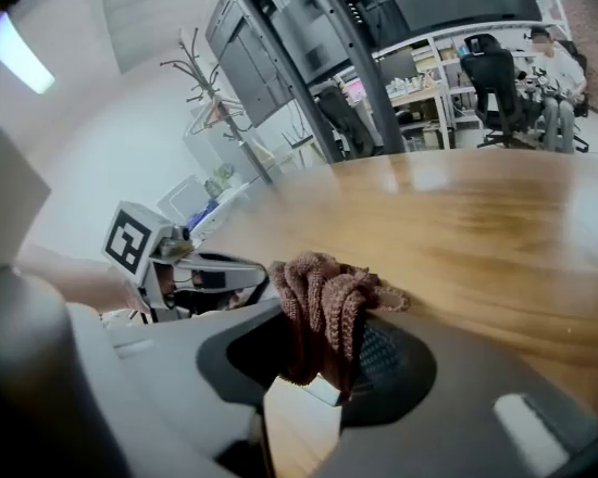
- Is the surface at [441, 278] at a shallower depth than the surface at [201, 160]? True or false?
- True
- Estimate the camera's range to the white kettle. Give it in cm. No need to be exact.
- No white kettle in view, so I can't say.
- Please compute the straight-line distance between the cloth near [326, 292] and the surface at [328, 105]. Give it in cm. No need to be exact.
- Around 139 cm
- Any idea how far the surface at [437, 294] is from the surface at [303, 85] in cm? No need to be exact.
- Around 54 cm
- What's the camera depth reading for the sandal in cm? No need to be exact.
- There isn't a sandal in this view.
